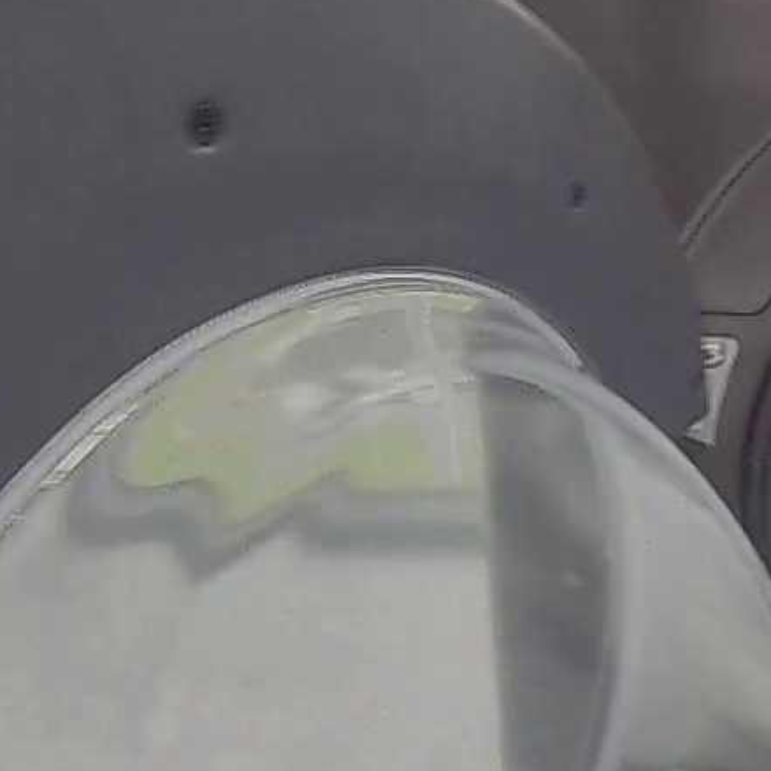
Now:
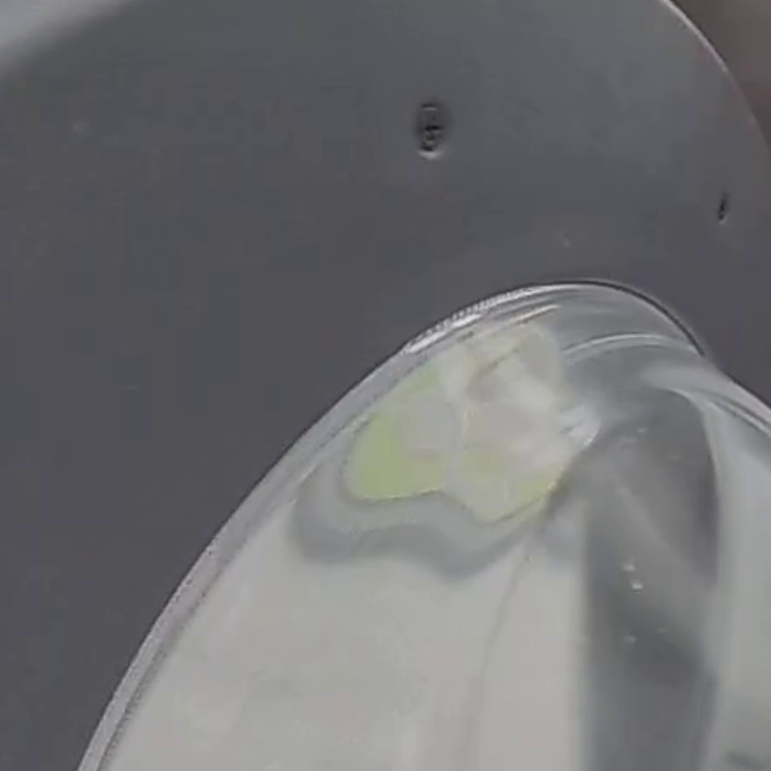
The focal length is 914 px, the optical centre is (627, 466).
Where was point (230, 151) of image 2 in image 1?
out of view
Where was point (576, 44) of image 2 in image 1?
[383, 38]
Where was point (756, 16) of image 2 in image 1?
[654, 8]
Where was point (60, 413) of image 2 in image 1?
out of view
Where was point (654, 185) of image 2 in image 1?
[490, 173]
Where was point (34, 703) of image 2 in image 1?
out of view
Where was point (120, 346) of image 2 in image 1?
out of view
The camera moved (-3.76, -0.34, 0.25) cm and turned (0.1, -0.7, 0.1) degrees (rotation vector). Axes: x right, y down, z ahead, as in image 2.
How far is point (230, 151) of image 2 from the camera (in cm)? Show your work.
In image 1: out of view, so can't triangulate
Depth by eye: about 10.7 cm
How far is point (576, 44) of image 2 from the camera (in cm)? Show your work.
In image 1: (383, 38)
Lens distortion: too large to triangulate
Depth by eye: about 17.0 cm
